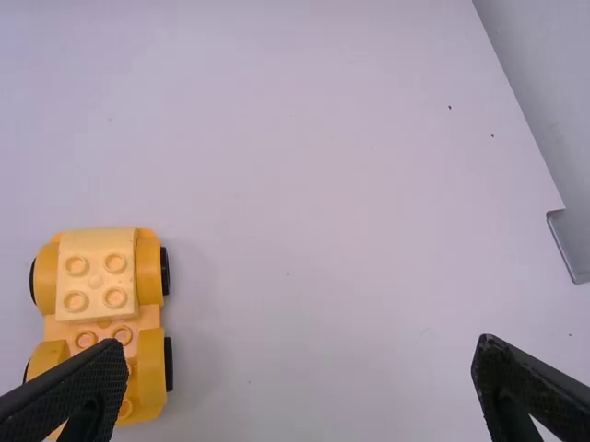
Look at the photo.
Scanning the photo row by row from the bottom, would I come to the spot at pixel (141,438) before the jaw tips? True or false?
True.

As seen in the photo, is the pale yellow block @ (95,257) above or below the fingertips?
Above.

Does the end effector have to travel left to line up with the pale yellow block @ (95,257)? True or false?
True.

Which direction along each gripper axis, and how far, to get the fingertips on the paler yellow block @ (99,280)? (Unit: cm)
left: 9.0, down: 2.1 and forward: 6.5

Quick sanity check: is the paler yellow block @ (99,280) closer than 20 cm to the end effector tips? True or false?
True.

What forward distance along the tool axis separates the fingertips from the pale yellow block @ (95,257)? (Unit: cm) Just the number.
7.4

